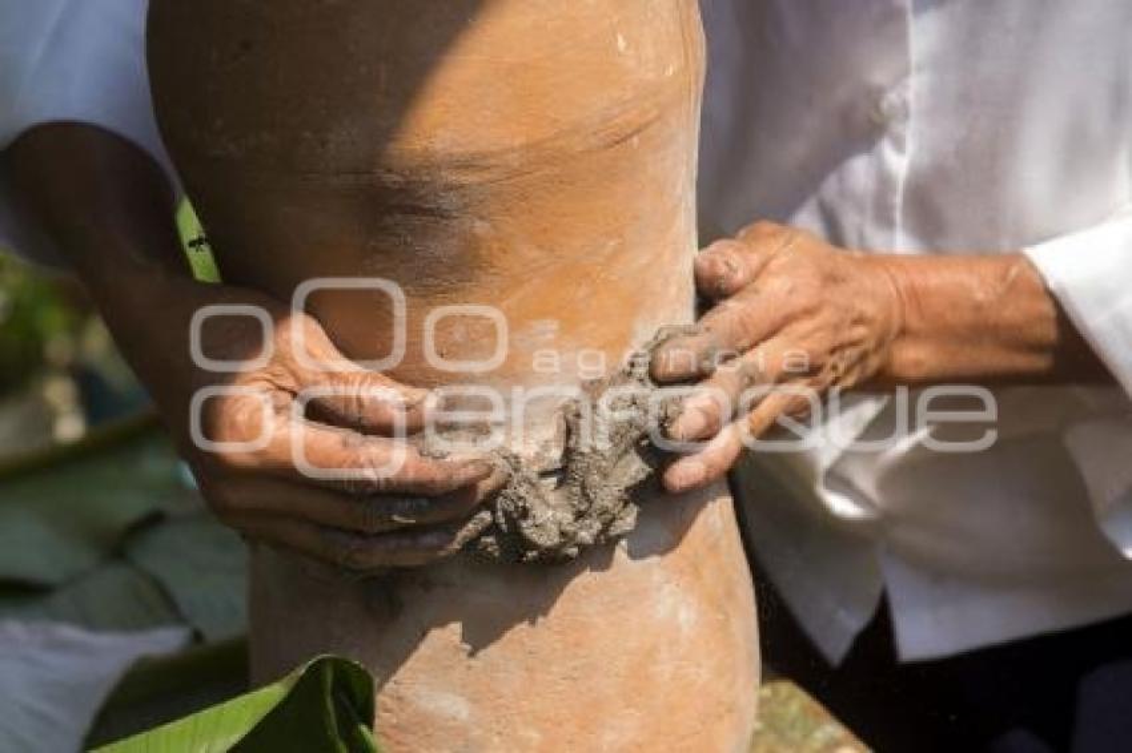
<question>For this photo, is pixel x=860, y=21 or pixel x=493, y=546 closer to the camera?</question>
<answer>pixel x=493, y=546</answer>
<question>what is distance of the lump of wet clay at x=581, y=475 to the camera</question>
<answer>approximately 5.0 feet</answer>
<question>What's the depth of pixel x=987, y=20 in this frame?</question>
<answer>approximately 5.7 feet</answer>
